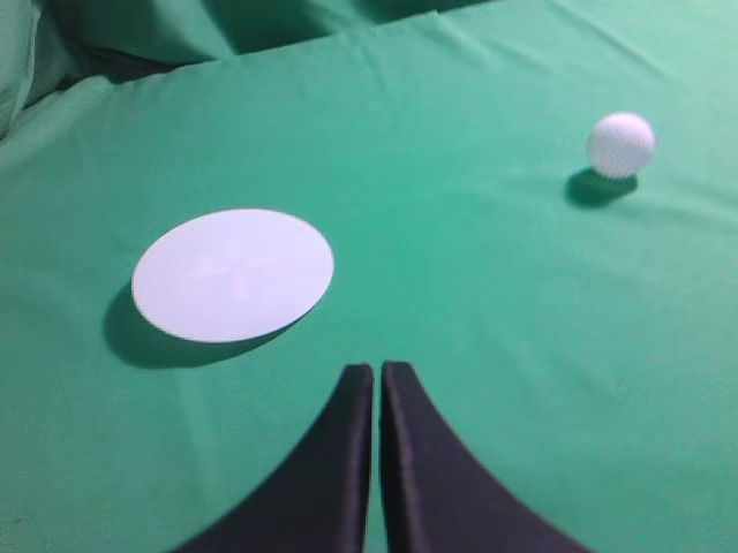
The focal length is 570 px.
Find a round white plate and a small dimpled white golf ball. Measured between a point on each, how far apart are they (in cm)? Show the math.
Round white plate: pixel (232, 275), depth ≈ 34.6 cm
Small dimpled white golf ball: pixel (620, 144), depth ≈ 35.8 cm
Offset across the image ≈ 25.4 cm
Depth offset = 35.8 − 34.6 = 1.2 cm
Total distance = √(offset across the image² + depth offset²) = √(25.4² + 1.2²) = 25.4 cm
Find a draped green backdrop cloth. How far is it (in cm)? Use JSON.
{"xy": [559, 310], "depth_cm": 29.9}
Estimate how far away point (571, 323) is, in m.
0.291
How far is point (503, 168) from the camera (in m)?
0.407
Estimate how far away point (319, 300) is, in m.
0.329
